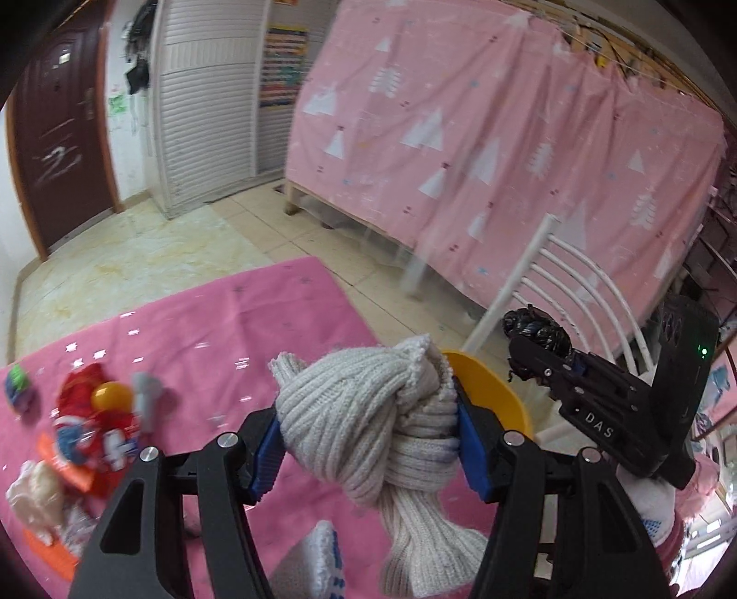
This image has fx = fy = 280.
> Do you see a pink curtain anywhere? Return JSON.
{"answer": true}
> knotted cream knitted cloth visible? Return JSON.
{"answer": true}
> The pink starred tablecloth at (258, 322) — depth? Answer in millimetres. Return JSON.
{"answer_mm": 268}
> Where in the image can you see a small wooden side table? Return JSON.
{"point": null}
